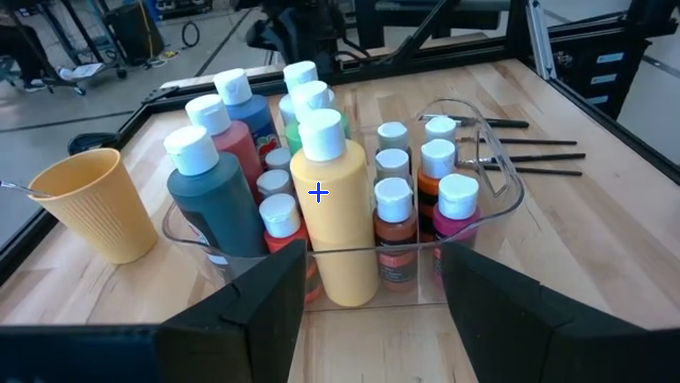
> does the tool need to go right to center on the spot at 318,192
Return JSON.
{"estimate": false}
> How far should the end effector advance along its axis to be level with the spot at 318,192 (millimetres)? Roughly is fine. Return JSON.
{"estimate_mm": 100}
